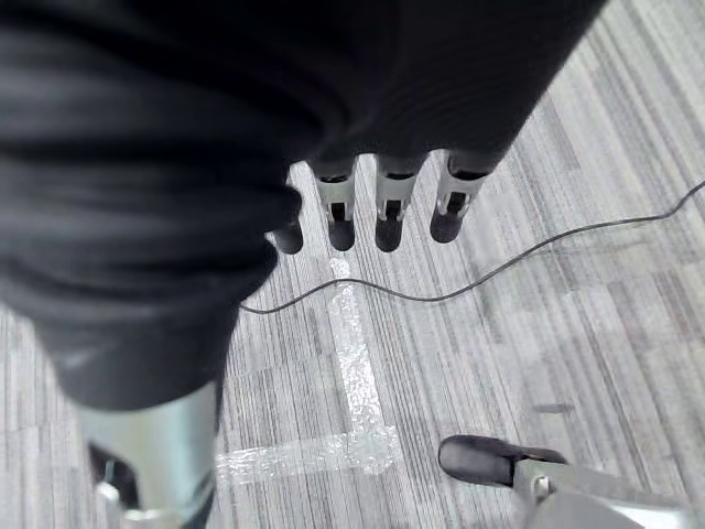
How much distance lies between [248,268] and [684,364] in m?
0.76

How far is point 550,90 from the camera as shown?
669 mm

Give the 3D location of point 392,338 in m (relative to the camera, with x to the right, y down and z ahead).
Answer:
(0.111, 0.106, 0.654)

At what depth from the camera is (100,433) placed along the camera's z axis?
0.313ft

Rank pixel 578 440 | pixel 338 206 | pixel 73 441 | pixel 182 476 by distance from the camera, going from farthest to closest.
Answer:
pixel 73 441 → pixel 578 440 → pixel 338 206 → pixel 182 476

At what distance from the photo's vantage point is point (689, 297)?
0.56m

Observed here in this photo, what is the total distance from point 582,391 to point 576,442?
0.261 feet

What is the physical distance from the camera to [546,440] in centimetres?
56.6

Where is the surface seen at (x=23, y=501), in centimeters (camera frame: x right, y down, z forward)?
(-67.8, 48.1, 75.9)

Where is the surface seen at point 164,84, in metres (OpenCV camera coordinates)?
(-0.020, -0.024, 0.043)

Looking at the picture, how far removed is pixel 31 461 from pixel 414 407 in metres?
0.84

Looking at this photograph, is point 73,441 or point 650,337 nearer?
point 650,337

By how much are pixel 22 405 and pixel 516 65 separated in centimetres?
109.1

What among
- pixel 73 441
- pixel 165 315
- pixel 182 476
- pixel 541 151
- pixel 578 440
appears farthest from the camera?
pixel 73 441

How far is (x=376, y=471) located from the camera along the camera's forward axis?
625 millimetres

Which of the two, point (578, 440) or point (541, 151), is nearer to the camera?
point (578, 440)

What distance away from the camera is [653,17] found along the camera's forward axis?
2.174 ft

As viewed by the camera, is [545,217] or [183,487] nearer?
[183,487]

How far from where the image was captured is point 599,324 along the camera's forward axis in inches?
22.84

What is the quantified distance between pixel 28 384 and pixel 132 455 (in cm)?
96.9

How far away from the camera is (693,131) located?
0.61 m

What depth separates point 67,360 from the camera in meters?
0.06

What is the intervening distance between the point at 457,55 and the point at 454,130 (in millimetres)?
29
